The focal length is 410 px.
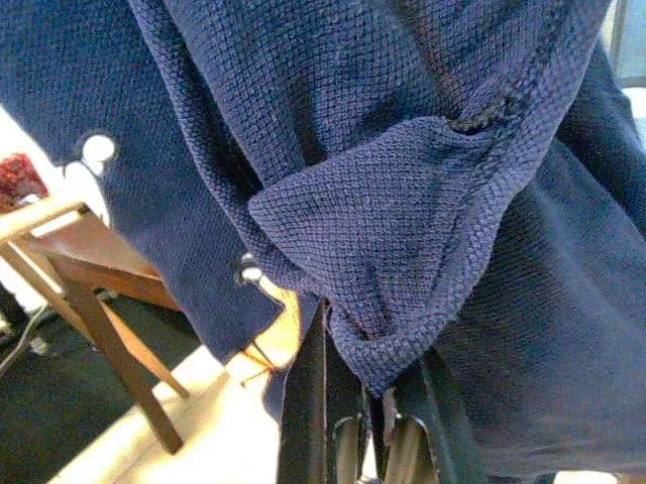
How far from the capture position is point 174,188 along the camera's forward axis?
10.9 cm

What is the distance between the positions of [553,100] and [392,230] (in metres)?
0.033

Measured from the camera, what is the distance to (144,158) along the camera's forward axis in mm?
104

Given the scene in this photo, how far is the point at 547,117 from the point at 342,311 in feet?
0.155

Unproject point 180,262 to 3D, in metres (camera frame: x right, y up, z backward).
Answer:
(-0.043, -0.008, -0.123)

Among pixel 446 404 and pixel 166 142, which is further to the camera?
pixel 166 142

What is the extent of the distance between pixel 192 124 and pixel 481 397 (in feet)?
0.319

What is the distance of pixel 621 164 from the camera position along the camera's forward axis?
10.7 centimetres

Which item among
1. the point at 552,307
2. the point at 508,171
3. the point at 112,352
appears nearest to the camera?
the point at 508,171

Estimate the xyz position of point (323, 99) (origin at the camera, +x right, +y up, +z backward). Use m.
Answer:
(0.000, 0.026, -0.077)

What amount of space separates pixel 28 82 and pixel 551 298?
0.428 feet

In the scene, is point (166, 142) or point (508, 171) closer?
point (508, 171)

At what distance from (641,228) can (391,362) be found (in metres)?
0.089

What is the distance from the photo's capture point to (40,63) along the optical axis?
0.092 m

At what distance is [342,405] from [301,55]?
0.200ft

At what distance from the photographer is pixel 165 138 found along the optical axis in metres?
0.102

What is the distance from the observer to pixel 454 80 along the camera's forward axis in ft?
0.249

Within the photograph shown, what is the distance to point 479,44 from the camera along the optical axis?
7.1 cm

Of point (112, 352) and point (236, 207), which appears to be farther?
point (112, 352)

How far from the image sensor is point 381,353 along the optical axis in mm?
70

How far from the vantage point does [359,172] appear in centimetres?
7.0

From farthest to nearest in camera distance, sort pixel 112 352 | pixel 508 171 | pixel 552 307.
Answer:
pixel 112 352
pixel 552 307
pixel 508 171

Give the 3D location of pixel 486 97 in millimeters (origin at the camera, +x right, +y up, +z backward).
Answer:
(29, 25, -72)
